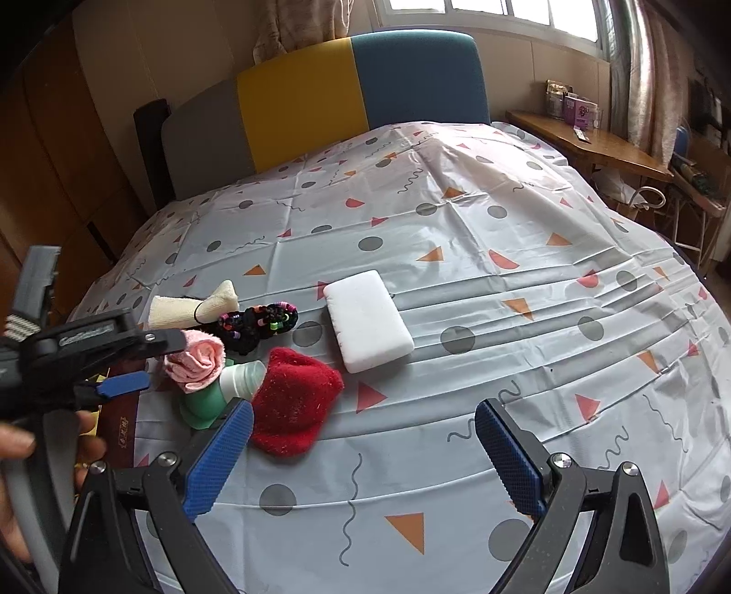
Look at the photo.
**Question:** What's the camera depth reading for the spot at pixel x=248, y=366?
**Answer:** 0.215 metres

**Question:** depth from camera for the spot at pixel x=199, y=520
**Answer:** 0.156 metres

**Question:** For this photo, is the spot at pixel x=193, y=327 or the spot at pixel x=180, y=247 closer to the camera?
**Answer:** The spot at pixel x=193, y=327

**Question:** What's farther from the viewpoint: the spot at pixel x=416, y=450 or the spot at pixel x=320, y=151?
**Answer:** The spot at pixel x=320, y=151

